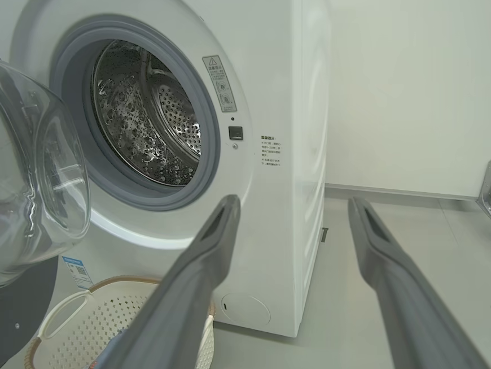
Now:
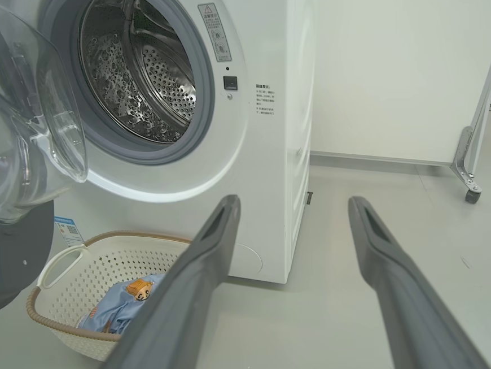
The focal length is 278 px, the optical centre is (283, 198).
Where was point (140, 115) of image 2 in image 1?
[155, 152]
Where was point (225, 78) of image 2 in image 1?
[230, 128]
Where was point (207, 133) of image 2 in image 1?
[213, 181]
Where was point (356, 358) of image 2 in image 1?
out of view
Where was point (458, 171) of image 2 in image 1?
[485, 206]
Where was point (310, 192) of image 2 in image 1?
[325, 228]
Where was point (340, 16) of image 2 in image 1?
[355, 50]
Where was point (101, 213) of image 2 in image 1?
[109, 256]
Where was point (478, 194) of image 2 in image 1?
out of view
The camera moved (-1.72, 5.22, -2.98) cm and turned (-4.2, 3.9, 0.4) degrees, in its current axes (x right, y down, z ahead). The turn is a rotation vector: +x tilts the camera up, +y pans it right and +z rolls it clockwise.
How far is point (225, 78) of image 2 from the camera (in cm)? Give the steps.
Match in image 1: (230, 128)
Lens distortion: small
Without the rotation = (230, 128) rotated by (4.2, -3.9, -0.4) degrees = (208, 105)
Disparity in y = 105 − 78 = 27 px
Pixels from centre = 105 − 198 = -93 px
Depth = (focal length × move down − pixels from centre × move ahead) ÷ disparity = (278 × 5.22 − (-93) × (-2.98)) ÷ 27 = (1451.16 − 277.14) ÷ 27 = 1174.02 ÷ 27 = 43.5 cm
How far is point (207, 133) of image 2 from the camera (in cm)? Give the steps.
Match in image 1: (213, 181)
Lens distortion: small
Without the rotation = (213, 181) rotated by (4.2, -3.9, -0.4) degrees = (192, 160)
Disparity in y = 160 − 133 = 27 px
Pixels from centre = 160 − 198 = -38 px
Depth = (focal length × move down − pixels from centre × move ahead) ÷ disparity = (278 × 5.22 − (-38) × (-2.98)) ÷ 27 = (1451.16 − 113.24) ÷ 27 = 1337.92 ÷ 27 = 49.6 cm
